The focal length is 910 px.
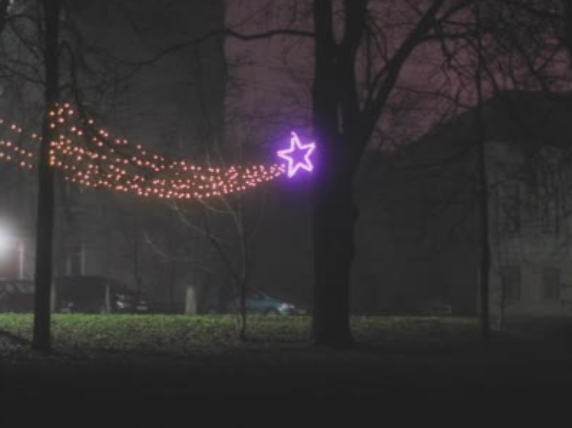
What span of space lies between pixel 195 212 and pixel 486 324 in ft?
36.3

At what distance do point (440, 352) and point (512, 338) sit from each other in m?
5.69

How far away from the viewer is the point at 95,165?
18718 millimetres

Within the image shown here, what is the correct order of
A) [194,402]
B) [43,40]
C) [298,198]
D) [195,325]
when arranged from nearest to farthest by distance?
[194,402], [43,40], [195,325], [298,198]

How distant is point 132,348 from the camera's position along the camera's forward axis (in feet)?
55.8

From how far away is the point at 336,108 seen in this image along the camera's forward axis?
18429mm

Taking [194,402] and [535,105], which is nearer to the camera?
[194,402]

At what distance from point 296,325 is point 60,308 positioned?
16389 millimetres

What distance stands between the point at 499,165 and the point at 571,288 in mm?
26034

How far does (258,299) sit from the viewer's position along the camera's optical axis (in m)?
41.5

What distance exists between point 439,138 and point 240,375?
52.4 feet

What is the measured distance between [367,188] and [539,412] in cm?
3071

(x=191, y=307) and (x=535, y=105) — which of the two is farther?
(x=191, y=307)

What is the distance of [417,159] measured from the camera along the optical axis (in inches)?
1431

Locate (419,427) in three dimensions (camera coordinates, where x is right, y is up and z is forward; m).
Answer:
(1.28, -2.06, 8.84)

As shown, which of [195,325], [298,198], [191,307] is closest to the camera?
[195,325]

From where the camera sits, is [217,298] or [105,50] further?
[217,298]

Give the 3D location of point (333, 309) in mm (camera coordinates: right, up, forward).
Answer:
(941, -1916, 18181)

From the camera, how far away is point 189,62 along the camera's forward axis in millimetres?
19715

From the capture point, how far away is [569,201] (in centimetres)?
4425

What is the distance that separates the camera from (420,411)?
9694 millimetres

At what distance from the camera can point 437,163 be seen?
73.6 feet

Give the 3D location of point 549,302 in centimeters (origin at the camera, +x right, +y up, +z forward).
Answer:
(1390, -469, 4863)
